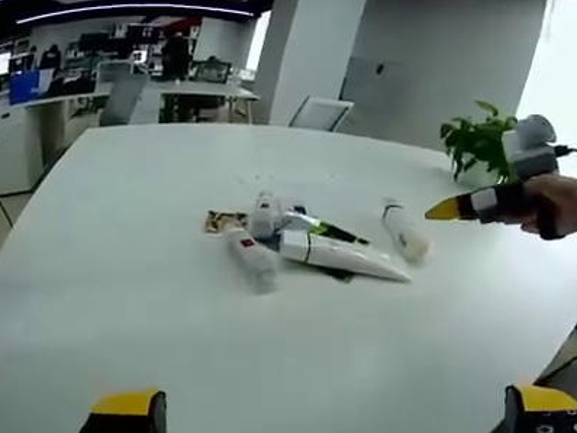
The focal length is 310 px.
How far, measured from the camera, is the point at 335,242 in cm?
40.4

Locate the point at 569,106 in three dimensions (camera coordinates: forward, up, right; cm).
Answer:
(153.9, 98.8, 212.9)

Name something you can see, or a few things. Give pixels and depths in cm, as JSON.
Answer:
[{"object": "bottle", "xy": [403, 232], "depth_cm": 47.5}, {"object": "white table", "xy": [158, 326], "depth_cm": 27.0}]

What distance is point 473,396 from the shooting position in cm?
22.9

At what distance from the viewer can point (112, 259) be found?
13.55 inches

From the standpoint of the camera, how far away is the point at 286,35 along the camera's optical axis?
2588 mm

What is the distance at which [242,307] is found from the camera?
1.031 ft

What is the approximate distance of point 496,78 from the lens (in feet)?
6.827

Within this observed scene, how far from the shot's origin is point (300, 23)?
254.2cm

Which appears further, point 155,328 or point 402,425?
point 155,328

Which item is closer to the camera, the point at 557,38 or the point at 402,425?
the point at 402,425

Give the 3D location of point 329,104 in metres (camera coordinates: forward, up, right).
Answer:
(1.402, 0.541, 0.182)

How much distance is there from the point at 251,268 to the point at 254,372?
12.8 centimetres

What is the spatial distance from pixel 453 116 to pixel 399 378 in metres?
2.938

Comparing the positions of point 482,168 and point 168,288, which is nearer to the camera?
point 168,288

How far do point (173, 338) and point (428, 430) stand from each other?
250 millimetres

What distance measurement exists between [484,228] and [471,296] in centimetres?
37.6

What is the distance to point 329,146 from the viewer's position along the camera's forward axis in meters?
1.076
